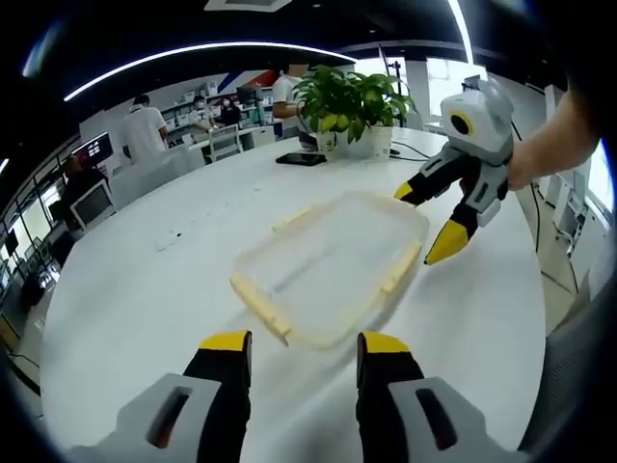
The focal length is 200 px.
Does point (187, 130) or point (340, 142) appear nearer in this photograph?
point (340, 142)

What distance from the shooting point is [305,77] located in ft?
1.675

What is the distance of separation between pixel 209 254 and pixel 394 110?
647mm

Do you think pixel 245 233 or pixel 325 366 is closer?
pixel 325 366

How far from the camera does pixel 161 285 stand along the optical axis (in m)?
0.239

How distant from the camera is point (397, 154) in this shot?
0.637 meters

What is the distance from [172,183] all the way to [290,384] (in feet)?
2.935

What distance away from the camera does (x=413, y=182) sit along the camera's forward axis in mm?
211

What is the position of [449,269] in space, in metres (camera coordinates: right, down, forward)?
(0.179, 0.038, 0.205)

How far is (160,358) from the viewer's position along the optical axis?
0.147m

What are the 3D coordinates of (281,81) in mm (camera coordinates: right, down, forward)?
(-176, -1152, 1155)

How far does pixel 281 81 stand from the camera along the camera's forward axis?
3.788 ft

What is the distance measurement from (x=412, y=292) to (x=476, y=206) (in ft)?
0.367

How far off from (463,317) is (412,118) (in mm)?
4068

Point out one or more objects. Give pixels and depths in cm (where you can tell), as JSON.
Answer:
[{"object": "clear container", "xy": [333, 265]}, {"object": "potted plant", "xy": [352, 101], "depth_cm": 47.8}, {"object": "plain white table", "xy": [145, 289], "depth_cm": 23.2}]

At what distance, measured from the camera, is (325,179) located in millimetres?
472

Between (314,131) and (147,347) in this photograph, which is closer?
(147,347)

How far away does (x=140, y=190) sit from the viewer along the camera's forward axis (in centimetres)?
69.4
